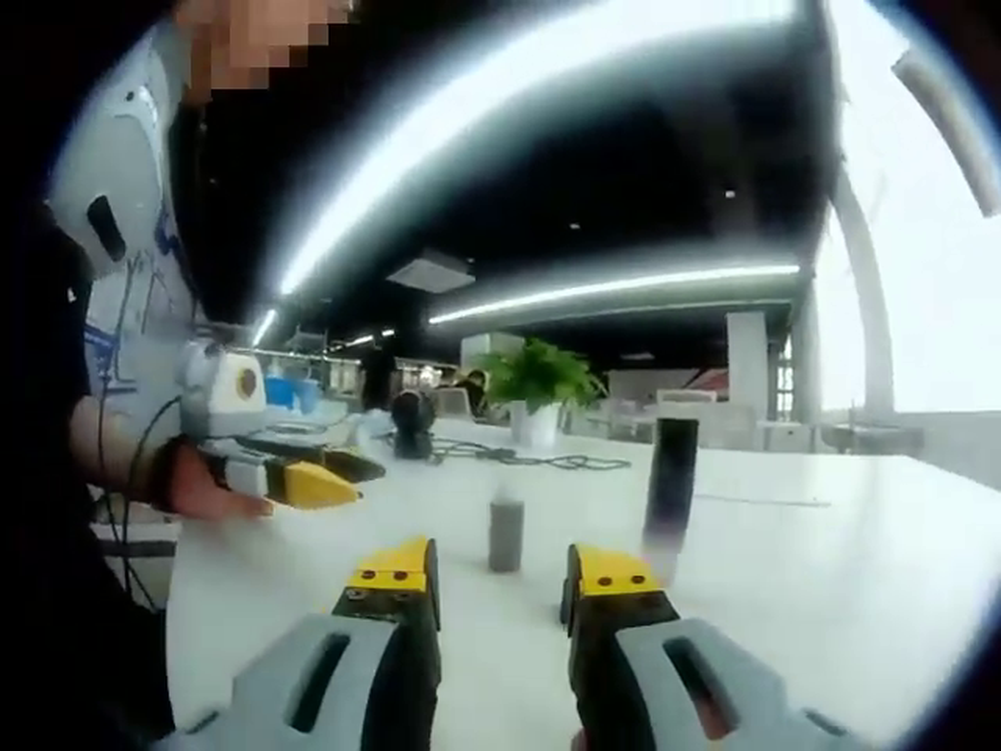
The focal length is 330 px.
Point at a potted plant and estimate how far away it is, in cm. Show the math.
Position in the image: (534, 379)
Opposite edges: (510, 406), (583, 361)
Apparent size = sqrt((583 - 510)^2 + (406 - 361)^2) = 86 px
Actual size: about 25.0 cm
Depth = focal length * actual size / apparent size = 330 * 25.0 / 86 = 95.9 cm
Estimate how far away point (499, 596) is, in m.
0.181
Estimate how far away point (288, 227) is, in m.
2.614
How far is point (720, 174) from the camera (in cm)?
185.4
